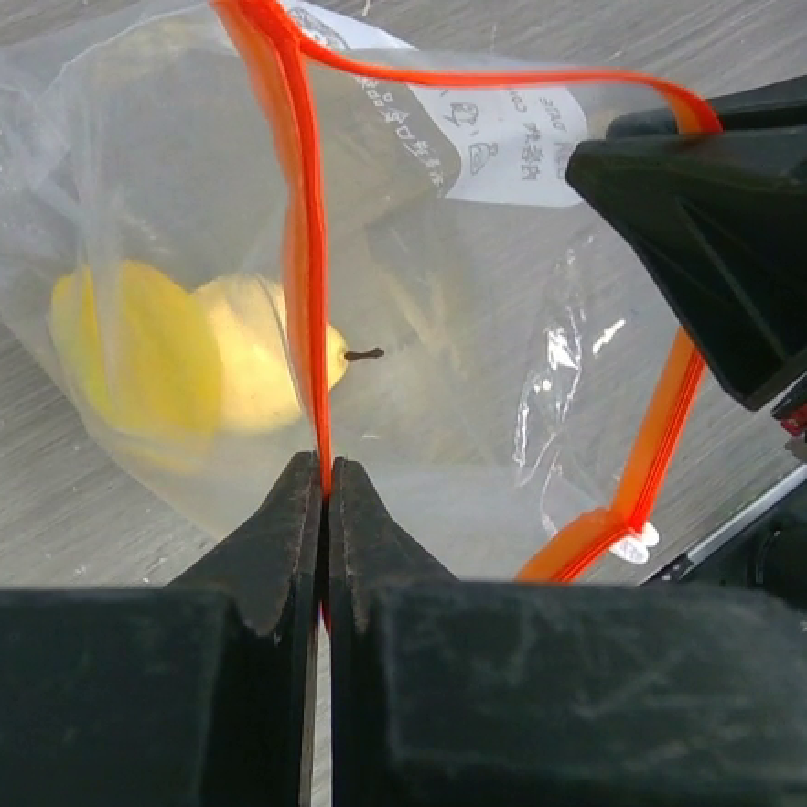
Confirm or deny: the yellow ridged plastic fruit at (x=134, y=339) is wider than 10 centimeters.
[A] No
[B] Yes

[A]

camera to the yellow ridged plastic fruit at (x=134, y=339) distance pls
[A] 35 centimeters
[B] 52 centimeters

[A]

